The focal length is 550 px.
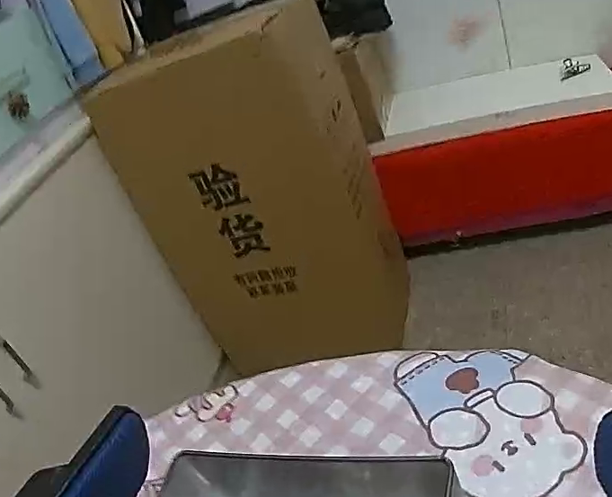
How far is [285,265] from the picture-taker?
118.2cm

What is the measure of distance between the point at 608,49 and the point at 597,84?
0.262 m

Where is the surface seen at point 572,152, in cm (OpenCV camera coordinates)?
(64.9, -24.0, 123.8)

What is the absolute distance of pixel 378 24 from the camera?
4.440ft

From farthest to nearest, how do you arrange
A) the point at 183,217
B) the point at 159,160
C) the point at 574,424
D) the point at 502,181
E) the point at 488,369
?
the point at 502,181, the point at 183,217, the point at 159,160, the point at 488,369, the point at 574,424

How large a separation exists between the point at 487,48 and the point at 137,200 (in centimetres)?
105.0

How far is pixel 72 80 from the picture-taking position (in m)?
1.144

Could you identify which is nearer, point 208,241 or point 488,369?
point 488,369

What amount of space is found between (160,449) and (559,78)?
4.492ft

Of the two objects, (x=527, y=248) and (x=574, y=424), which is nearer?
(x=574, y=424)

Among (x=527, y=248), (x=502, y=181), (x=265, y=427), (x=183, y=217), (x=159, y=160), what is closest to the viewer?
(x=265, y=427)

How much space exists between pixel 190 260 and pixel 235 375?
1.313 feet

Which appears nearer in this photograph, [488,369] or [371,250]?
[488,369]

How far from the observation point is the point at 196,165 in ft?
3.506

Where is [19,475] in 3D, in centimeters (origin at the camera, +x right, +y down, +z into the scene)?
(-48.5, 36.8, 77.8)

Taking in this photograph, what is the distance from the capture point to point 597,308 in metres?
1.174

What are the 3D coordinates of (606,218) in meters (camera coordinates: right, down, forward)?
(0.838, -0.087, 1.399)

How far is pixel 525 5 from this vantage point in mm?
1369

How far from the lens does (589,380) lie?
0.280 m

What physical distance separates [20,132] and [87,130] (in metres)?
0.147

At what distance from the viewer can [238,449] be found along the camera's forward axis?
1.123ft

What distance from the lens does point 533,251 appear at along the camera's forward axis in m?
1.415

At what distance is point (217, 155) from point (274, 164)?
110 millimetres
